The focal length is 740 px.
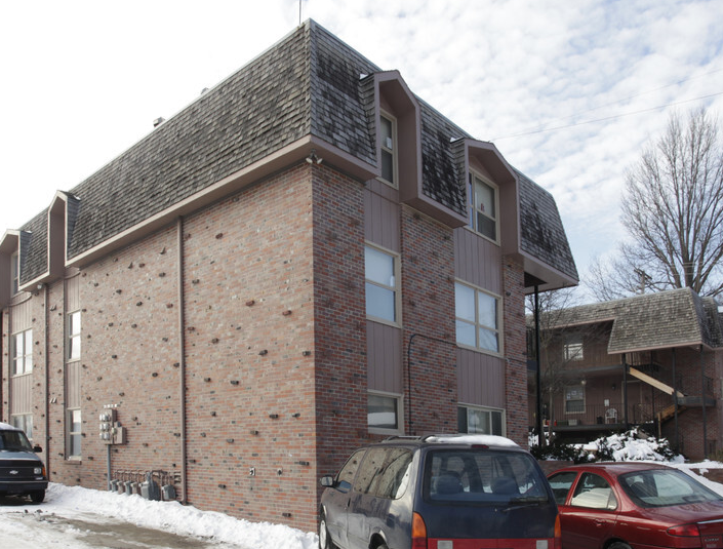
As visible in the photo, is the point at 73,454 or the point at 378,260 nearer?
the point at 378,260

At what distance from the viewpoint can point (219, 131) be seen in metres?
13.7

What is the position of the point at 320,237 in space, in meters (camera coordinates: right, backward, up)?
(-0.67, -11.96, 0.60)

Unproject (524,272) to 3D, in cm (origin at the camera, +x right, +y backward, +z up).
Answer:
(431, -1994, 6)

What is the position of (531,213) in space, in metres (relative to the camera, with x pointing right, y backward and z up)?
(4.43, -19.63, 1.59)

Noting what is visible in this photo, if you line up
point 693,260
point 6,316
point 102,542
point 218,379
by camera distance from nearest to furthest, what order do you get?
point 102,542 → point 218,379 → point 6,316 → point 693,260

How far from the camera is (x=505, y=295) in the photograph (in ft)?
59.7

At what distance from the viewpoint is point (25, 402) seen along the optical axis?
22074 mm

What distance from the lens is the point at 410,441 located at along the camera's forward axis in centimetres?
800

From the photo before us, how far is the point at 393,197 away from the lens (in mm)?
14227

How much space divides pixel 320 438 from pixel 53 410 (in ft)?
38.1

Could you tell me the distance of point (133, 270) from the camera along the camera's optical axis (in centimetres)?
1640

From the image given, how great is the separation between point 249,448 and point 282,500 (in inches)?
46.4

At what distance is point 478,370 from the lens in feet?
54.9

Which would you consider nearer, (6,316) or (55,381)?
(55,381)

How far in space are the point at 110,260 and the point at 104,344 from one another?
2041mm

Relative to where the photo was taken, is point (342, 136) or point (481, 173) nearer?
point (342, 136)

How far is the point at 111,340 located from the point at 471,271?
856 cm

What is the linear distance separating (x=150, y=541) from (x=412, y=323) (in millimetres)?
6121

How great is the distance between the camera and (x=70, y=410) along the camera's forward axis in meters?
19.3

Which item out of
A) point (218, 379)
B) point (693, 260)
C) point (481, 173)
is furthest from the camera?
point (693, 260)

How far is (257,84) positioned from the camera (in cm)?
1322

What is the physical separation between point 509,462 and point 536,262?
12.4 metres
